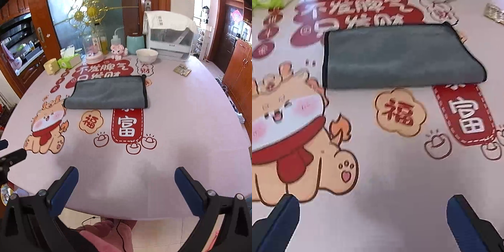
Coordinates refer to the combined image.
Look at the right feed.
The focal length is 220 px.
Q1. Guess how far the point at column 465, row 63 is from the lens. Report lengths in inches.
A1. Close to 15.5 inches.

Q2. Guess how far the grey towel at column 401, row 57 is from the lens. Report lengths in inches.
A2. Close to 15.8 inches.

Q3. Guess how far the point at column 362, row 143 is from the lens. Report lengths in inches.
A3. Close to 12.8 inches.

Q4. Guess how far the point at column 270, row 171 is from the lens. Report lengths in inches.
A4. Close to 11.6 inches.

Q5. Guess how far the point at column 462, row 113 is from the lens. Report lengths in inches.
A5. Close to 14.2 inches.

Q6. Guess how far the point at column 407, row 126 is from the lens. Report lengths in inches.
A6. Close to 13.5 inches.

